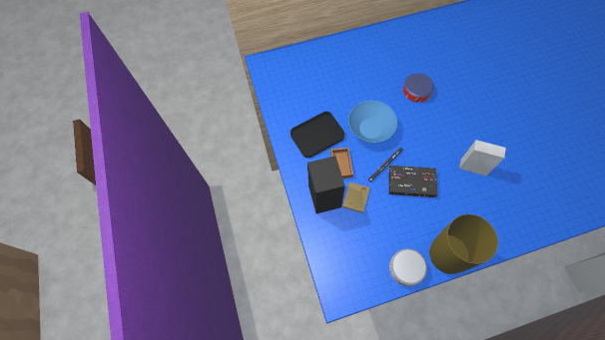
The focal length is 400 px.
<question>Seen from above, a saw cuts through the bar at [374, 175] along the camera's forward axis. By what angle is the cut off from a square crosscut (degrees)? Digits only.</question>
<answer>44</answer>
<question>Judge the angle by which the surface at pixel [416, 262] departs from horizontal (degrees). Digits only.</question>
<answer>0</answer>
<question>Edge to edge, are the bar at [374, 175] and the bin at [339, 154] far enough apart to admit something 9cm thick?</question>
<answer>no</answer>
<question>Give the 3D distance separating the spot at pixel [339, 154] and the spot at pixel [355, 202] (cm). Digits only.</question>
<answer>15</answer>
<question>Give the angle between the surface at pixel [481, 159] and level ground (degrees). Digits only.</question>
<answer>90</answer>
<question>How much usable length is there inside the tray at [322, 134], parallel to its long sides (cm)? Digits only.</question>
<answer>13</answer>
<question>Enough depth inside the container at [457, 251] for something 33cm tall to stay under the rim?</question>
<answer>no</answer>
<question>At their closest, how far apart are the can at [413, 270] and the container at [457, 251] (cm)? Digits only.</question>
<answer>2</answer>
